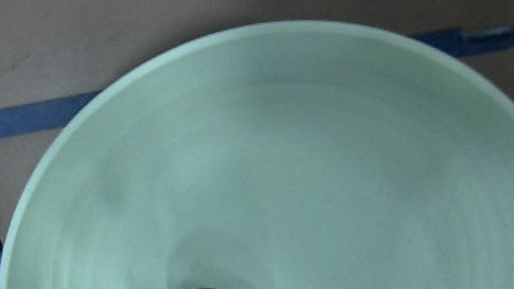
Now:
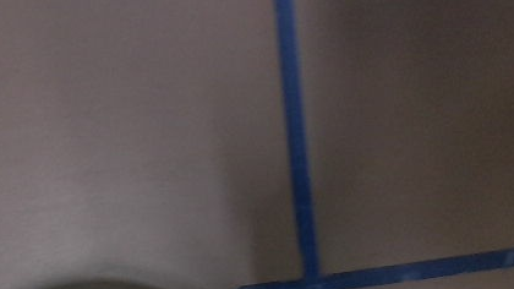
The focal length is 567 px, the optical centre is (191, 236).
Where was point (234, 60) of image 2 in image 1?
out of view
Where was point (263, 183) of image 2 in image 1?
out of view
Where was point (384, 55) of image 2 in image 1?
out of view
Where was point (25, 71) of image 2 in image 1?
out of view
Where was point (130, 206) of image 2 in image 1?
out of view
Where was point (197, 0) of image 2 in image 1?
out of view
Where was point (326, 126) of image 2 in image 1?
out of view
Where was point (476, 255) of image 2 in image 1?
out of view
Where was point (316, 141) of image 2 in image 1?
out of view
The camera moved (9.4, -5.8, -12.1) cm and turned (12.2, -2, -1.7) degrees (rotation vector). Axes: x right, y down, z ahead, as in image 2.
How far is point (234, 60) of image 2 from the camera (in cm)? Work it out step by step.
Same point in image 1: out of view, so can't triangulate
Estimated depth: about 30.1 cm
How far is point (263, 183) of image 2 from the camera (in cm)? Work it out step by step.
Same point in image 1: out of view, so can't triangulate
Estimated depth: about 31.0 cm
